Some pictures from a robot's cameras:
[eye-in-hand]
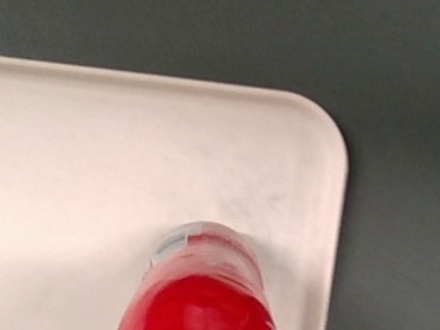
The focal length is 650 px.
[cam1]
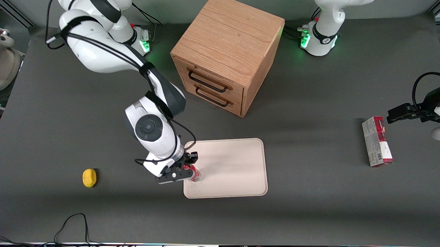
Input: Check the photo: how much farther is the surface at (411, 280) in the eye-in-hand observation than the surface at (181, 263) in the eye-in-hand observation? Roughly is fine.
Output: 101 mm
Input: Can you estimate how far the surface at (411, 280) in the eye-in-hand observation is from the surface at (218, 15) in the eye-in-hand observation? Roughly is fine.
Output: 163 mm
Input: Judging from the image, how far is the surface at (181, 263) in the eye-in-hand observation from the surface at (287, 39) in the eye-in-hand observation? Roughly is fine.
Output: 154 mm
